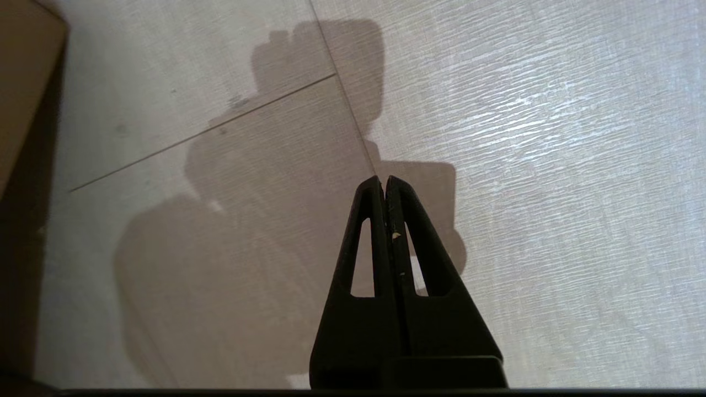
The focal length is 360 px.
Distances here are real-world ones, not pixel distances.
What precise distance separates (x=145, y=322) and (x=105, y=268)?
0.163 feet

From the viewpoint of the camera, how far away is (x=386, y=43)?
0.600ft

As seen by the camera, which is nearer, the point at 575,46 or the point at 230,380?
the point at 575,46

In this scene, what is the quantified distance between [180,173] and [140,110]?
0.044m

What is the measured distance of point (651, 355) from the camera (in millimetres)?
206

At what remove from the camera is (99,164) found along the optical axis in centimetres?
23.0

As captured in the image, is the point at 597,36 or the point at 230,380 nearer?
the point at 597,36

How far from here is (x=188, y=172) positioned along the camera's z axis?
22.3 centimetres

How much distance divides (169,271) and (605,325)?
11.10 inches

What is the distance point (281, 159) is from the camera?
0.211 m

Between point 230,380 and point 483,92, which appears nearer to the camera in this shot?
point 483,92

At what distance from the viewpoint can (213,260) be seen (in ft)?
0.790

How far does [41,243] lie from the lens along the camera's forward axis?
26.1 cm

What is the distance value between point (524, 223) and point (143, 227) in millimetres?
244

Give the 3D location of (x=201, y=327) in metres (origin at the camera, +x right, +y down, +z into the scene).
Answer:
(-0.113, 0.093, 0.259)

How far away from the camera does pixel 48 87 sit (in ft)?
0.719

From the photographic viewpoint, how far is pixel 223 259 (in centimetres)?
23.9

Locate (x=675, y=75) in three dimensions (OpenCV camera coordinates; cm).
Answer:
(15.1, -5.9, 16.6)

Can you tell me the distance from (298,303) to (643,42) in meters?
0.236

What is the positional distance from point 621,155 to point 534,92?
55mm

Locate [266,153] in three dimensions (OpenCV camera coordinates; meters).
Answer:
(-0.053, -0.028, 0.211)
